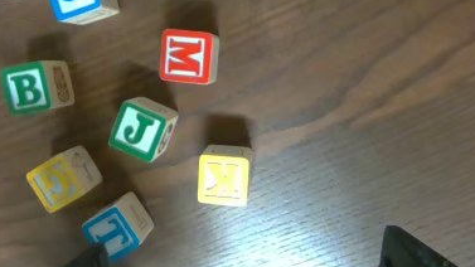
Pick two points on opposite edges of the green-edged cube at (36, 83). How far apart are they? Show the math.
Actual size ≈ 3.1 cm
Opposite edges: (32, 62), (42, 111)
Size in the image = √((42 - 32)² + (111 - 62)²) = 50 px
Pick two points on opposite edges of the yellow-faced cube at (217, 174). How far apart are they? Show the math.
Actual size ≈ 3.0 cm
Opposite edges: (199, 173), (248, 177)
Size in the image = √((248 - 199)² + (177 - 173)²) = 49 px
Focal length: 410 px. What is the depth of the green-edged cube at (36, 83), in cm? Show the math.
Distance from the camera = focal length × actual size / size in the image = 410 × 3.1 / 50 = 25.4 cm
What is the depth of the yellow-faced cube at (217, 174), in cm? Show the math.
Distance from the camera = focal length × actual size / size in the image = 410 × 3.0 / 49 = 25.1 cm
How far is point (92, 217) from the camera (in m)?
0.268
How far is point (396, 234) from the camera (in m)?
0.088
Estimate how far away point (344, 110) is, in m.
0.265
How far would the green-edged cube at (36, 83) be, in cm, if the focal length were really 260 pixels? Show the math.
Distance from the camera = focal length × actual size / size in the image = 260 × 3.1 / 50 = 16.1 cm
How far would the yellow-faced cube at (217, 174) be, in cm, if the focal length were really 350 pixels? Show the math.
Distance from the camera = focal length × actual size / size in the image = 350 × 3.0 / 49 = 21.4 cm
